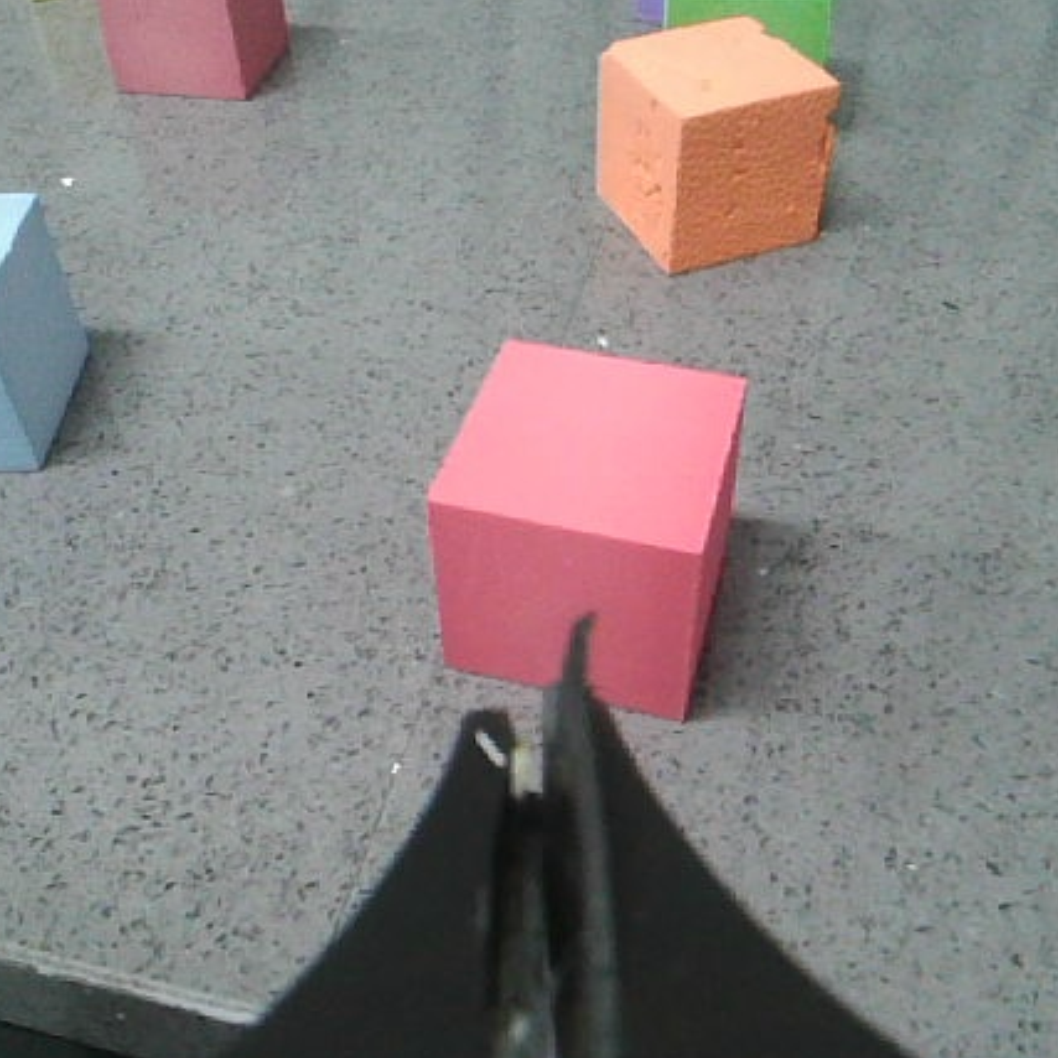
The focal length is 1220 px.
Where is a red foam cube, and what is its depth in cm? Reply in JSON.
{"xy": [581, 494], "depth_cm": 26.6}
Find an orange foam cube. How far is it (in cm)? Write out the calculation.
Position in the image: (717, 137)
Edges: (718, 21), (718, 263)
Size in the image = 263 - 21 = 242 px
True size: about 8.7 cm
Distance from the camera = focal length * true size / size in the image = 1220 * 8.7 / 242 = 43.9 cm
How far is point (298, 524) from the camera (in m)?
0.346
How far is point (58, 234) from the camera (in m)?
0.462
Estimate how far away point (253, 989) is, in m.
0.249
